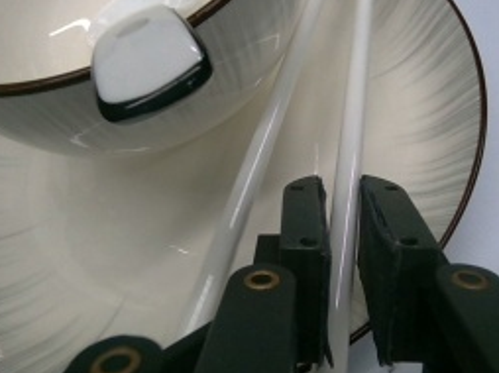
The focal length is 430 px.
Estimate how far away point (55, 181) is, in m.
0.152
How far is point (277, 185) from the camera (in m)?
0.140
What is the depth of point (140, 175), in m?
0.149
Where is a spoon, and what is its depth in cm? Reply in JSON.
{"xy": [148, 61], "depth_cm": 6.3}
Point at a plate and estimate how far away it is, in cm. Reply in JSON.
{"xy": [26, 277], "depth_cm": 13.1}
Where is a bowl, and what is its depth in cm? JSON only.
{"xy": [55, 42], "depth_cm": 14.4}
